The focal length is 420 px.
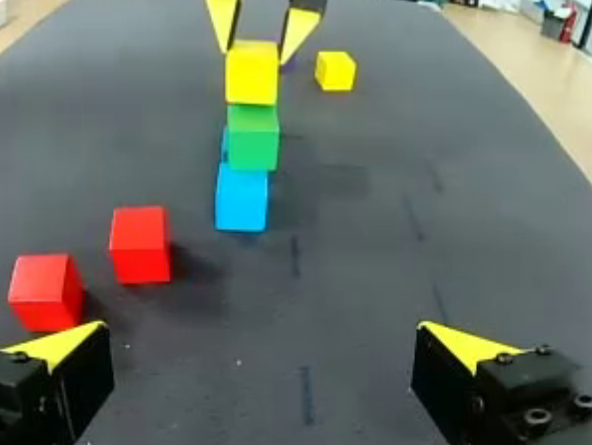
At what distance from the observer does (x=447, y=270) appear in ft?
0.83

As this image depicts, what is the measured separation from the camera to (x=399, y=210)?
28.8 centimetres

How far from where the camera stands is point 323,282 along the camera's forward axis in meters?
0.24

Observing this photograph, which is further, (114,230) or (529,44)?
(529,44)

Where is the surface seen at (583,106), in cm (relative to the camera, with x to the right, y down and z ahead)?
(194.5, -72.2, 228.2)

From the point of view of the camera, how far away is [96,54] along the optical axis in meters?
0.43

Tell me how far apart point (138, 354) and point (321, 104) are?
277 mm

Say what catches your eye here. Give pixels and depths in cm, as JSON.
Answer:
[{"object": "yellow cube", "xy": [252, 74], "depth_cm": 23.4}, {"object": "green cube", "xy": [252, 138], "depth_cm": 23.9}]

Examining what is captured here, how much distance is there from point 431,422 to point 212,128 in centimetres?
27.1

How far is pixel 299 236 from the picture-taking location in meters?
0.26

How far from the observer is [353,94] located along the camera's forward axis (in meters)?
0.40

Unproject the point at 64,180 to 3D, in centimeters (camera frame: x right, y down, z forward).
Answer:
(-16.8, -2.8, 27.4)

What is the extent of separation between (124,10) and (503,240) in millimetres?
591

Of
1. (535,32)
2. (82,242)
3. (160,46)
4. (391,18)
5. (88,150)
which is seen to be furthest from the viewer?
(535,32)

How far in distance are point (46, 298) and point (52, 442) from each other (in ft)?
0.42

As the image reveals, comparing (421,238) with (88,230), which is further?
(421,238)

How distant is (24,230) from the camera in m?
0.24

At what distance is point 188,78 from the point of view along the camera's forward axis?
396mm
